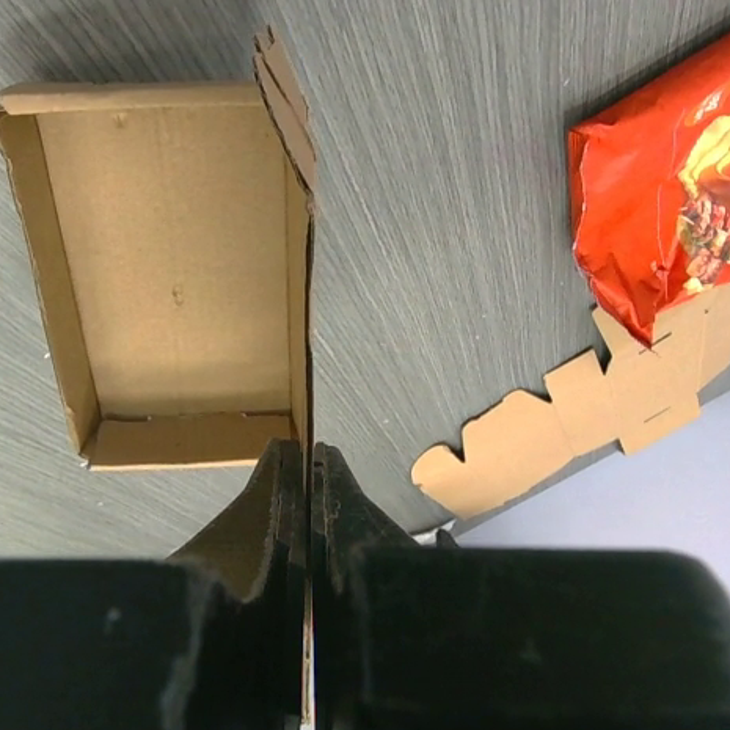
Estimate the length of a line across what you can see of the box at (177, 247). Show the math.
True size: about 13.3 cm
Edge pixels: (142, 85), (225, 464)
Size in pixels = sqrt((225 - 142)^2 + (464 - 85)^2) = 388 px
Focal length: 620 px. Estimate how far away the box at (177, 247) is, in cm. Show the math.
Distance from the camera = focal length * true size / size in pixels = 620 * 13.3 / 388 = 21.3 cm
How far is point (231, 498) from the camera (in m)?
0.452
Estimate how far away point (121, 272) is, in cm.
21.2
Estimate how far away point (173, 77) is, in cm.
20.5
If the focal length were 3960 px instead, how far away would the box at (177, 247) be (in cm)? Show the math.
Distance from the camera = focal length * true size / size in pixels = 3960 * 13.3 / 388 = 135.7 cm
